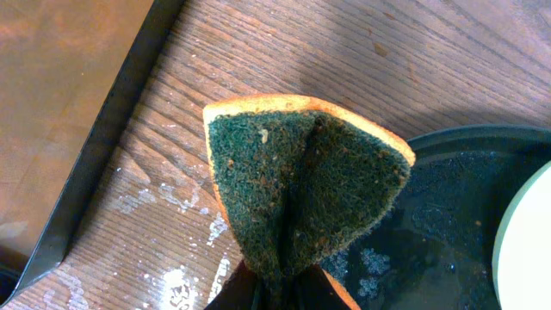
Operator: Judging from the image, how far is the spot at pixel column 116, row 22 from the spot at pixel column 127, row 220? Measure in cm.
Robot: 14.1 cm
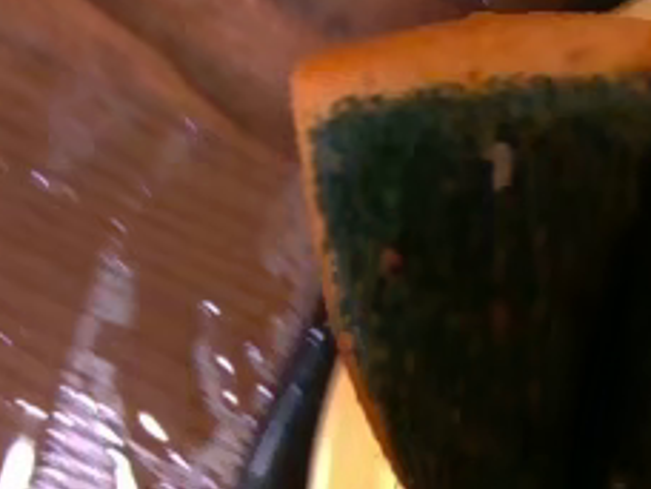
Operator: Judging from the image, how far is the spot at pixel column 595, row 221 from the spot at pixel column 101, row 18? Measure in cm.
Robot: 11.3 cm
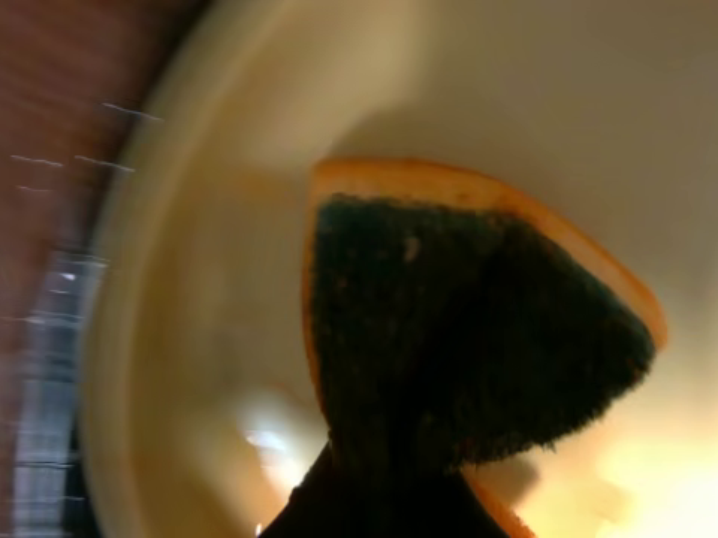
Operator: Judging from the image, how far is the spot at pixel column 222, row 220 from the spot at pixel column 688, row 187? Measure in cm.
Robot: 8.8 cm
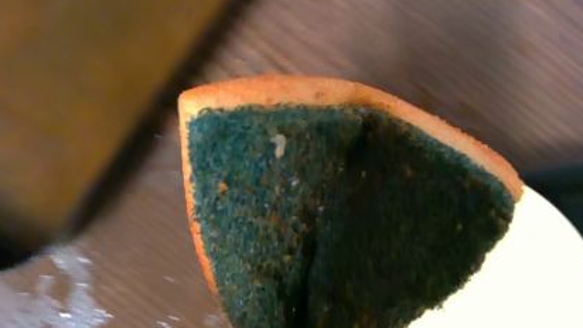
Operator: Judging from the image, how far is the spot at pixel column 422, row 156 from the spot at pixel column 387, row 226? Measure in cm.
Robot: 1.1 cm
